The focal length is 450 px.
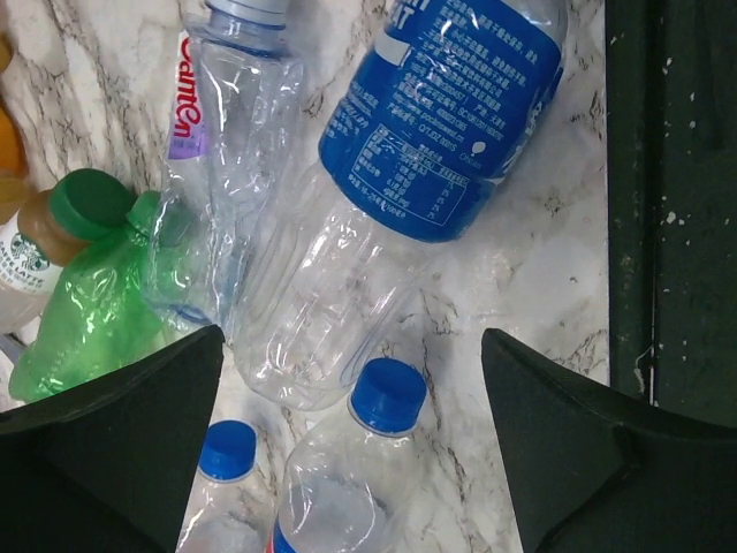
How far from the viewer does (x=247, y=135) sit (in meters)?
0.216

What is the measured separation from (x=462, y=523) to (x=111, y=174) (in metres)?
0.297

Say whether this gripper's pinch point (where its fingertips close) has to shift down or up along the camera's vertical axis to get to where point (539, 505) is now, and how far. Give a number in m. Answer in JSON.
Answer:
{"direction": "down", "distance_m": 0.031}

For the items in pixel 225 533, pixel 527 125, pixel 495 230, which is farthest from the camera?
pixel 225 533

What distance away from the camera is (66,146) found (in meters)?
0.304

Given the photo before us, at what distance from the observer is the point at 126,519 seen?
0.091 metres

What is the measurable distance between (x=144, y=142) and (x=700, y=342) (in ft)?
0.982

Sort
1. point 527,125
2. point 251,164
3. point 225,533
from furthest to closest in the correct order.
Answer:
point 225,533, point 251,164, point 527,125

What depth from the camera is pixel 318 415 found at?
0.847 ft

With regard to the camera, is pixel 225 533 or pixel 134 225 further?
pixel 225 533

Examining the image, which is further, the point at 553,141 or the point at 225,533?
the point at 225,533

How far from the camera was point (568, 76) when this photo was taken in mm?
166

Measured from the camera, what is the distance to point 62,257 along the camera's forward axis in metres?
0.263

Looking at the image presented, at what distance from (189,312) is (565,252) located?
19.1 cm

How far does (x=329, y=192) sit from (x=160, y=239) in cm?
9.7

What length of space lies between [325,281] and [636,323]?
0.142m

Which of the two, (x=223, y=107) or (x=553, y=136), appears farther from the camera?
(x=223, y=107)

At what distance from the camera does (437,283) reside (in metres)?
0.208

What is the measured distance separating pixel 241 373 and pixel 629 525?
9.58 inches

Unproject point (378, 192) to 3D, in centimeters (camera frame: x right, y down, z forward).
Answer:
(0.2, -2.8, 14.1)

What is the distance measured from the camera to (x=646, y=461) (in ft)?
0.199

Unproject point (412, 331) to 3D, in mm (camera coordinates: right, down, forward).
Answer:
(20, 24, 219)

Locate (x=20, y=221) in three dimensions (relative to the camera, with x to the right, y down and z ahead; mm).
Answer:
(-203, -35, 257)

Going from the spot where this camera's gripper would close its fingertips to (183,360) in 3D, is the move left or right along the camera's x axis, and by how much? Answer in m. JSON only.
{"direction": "left", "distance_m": 0.043}

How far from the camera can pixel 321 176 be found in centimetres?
22.2

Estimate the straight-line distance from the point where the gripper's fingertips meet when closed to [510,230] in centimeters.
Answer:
8.5

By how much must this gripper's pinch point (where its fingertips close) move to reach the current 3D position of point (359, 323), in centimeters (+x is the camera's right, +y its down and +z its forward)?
(0.0, 0.2, 8.2)
